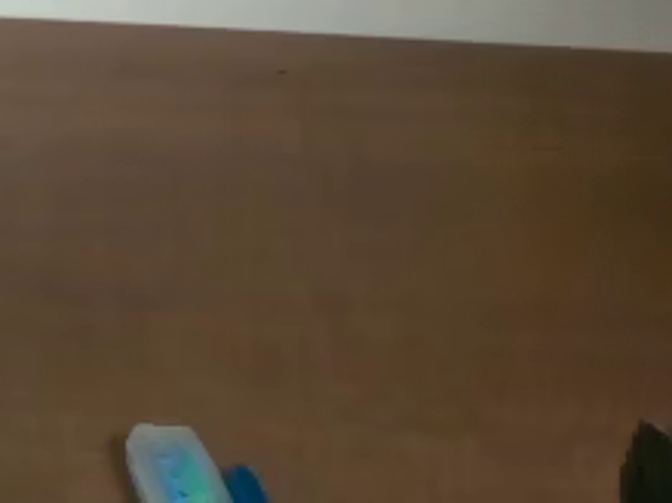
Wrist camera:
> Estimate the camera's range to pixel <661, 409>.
0.404 meters.
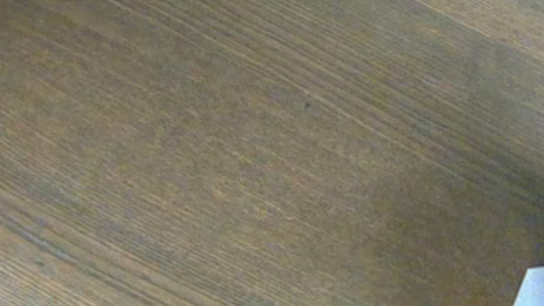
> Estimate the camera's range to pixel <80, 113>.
0.339 meters.
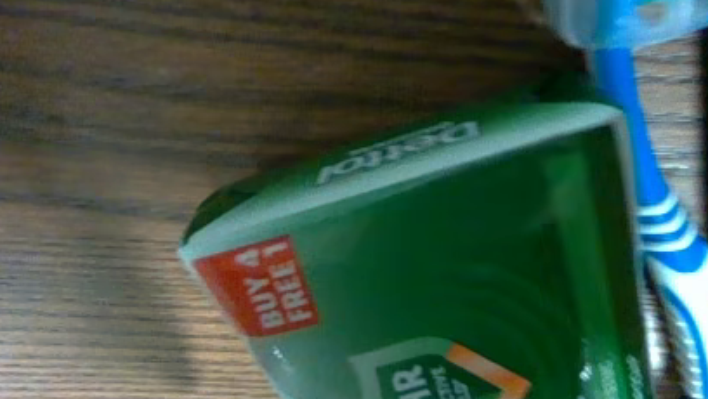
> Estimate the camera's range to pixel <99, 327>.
0.103 meters.
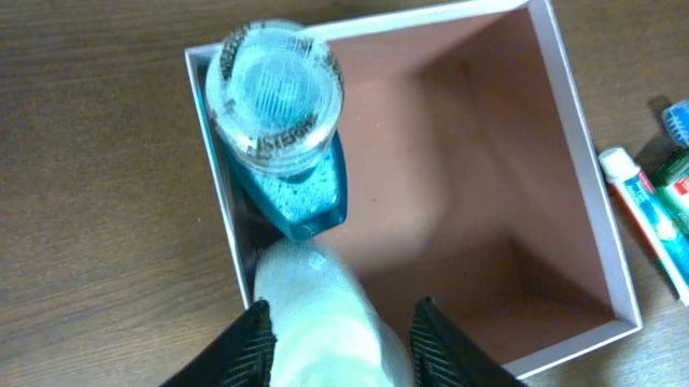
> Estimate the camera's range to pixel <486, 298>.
0.268 meters.
